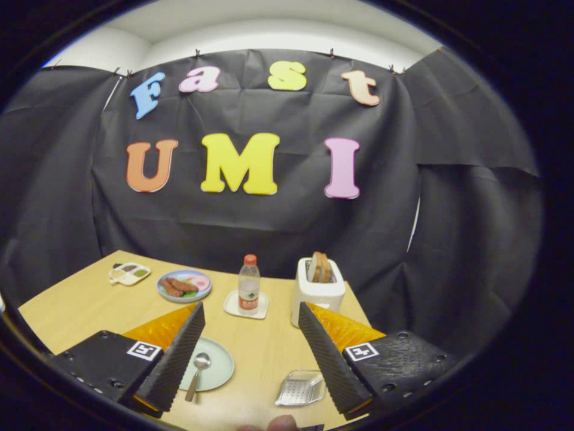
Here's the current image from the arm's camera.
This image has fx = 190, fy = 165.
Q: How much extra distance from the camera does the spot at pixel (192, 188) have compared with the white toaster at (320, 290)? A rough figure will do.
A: ~378 mm.
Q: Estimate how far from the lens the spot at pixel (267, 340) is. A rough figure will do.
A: ~396 mm.
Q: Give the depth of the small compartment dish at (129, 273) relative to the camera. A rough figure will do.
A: ~534 mm.
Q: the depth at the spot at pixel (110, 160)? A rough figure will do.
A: ~708 mm.
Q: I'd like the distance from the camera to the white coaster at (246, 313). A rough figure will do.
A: ~488 mm.
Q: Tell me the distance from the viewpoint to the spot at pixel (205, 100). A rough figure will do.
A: ~742 mm.
